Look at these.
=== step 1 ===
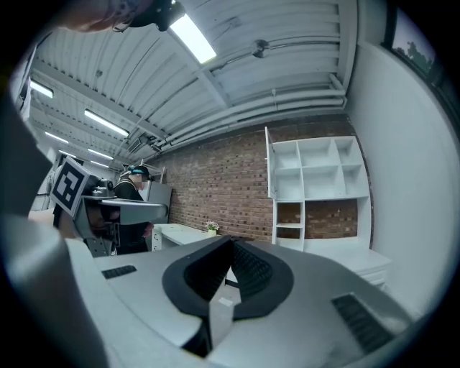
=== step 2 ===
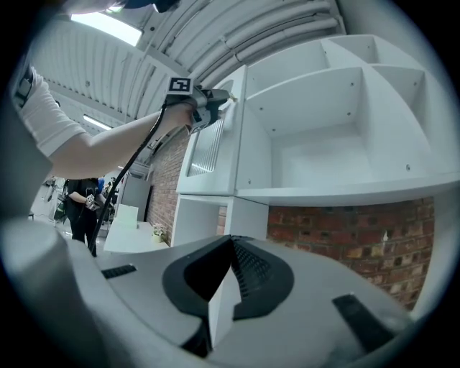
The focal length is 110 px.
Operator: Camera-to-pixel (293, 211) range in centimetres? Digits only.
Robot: 42
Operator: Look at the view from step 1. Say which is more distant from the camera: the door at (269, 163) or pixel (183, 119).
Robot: pixel (183, 119)
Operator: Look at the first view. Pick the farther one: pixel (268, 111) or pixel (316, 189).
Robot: pixel (268, 111)
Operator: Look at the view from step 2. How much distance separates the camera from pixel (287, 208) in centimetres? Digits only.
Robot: 43
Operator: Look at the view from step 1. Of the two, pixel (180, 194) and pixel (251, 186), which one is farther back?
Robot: pixel (180, 194)
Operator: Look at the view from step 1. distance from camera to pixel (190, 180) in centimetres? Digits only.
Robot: 210
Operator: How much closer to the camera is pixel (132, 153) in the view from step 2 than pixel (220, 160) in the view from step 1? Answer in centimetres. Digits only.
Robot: 168
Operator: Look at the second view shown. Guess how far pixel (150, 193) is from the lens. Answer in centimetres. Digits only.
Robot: 207
